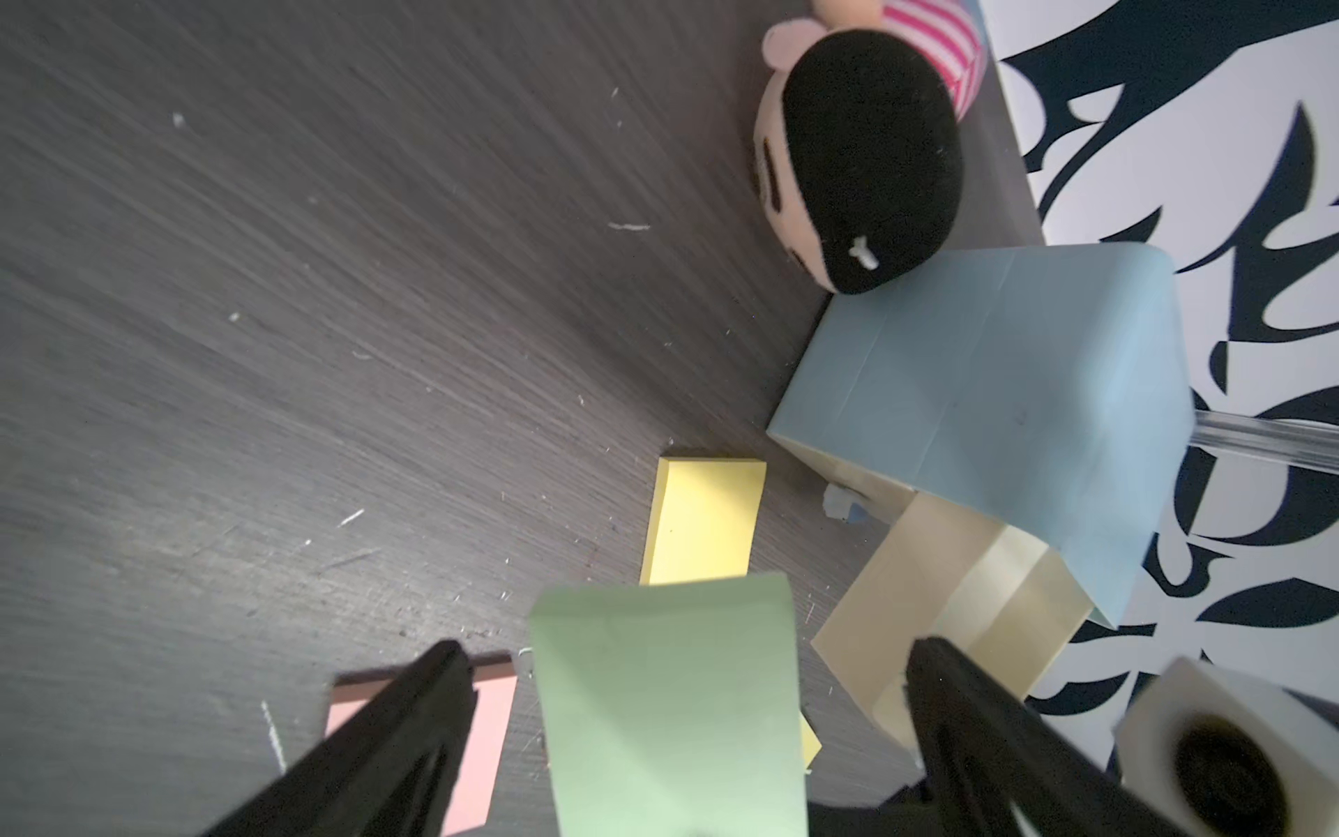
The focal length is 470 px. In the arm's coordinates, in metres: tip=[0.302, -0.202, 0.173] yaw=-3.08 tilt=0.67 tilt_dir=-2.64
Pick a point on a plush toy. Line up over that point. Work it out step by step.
Plush toy: pixel (872, 88)
Where the gripper would land: (487, 463)
Error right in the image ≈ 0.135 m
Error up in the image ≈ 0.147 m
Image right, in the arm's axes = (cos(yaw), sin(yaw)) = (cos(-3.08), sin(-3.08)) = (-0.998, -0.062)
Image up, in the arm's axes = (-sin(yaw), cos(yaw)) = (0.062, -0.998)
Move = error right × image right + error up × image up = 0.135 × (-0.998, -0.062) + 0.147 × (0.062, -0.998) = (-0.126, -0.155) m
Goal = tip + move = (0.302, -0.202) + (-0.126, -0.155) = (0.176, -0.357) m
Distance to move = √((-0.126)² + (-0.155)²) = 0.200 m
Lined up to begin with (within 0.02 m)? 0.200 ≥ 0.02, so no
